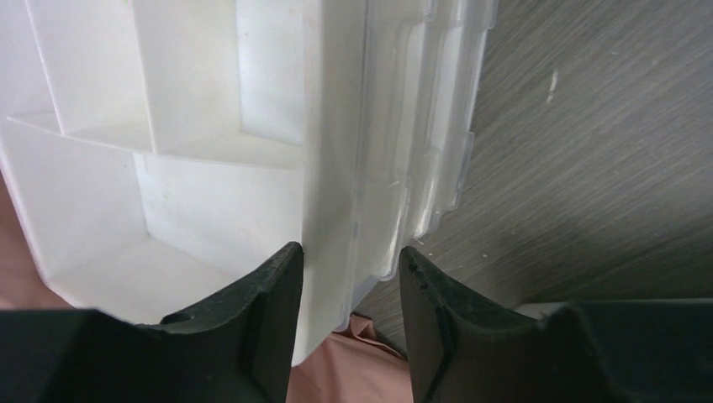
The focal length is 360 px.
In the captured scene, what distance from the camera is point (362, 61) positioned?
13.8 centimetres

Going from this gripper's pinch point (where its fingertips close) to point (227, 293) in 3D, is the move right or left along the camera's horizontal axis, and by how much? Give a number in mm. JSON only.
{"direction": "left", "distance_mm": 30}

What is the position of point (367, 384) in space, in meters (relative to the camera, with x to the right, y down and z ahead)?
(0.012, 0.204, 0.407)

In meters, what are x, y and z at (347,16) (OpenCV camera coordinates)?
(-0.003, -0.062, 0.120)

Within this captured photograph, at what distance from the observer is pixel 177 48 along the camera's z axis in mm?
137

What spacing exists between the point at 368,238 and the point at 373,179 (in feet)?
0.11

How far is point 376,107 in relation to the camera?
16.4cm

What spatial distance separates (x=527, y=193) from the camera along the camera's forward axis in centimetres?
31.0

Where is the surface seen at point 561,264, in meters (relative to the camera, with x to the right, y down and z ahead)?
(0.179, 0.053, 0.315)

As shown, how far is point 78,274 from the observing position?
0.22 m

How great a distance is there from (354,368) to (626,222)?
30.7 centimetres

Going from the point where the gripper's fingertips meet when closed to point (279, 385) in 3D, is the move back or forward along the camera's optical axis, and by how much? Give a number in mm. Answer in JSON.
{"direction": "back", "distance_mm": 52}

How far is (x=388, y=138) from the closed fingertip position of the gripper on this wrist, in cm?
6.9

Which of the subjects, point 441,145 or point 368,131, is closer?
point 368,131

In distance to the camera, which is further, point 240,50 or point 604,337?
point 240,50

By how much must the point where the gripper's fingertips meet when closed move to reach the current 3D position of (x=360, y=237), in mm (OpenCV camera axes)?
(5, -1, 39)

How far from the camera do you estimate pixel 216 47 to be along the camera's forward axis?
0.15 m

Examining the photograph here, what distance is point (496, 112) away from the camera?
30.1cm

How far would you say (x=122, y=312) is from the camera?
194 millimetres

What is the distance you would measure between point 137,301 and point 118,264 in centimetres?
4.2

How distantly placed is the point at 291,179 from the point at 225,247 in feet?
0.25

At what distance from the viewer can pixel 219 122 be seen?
16.0 centimetres

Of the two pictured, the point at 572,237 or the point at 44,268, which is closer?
the point at 44,268

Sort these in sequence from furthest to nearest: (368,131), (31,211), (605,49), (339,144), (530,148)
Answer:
1. (530,148)
2. (605,49)
3. (31,211)
4. (368,131)
5. (339,144)

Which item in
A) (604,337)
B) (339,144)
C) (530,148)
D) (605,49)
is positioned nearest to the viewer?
(604,337)
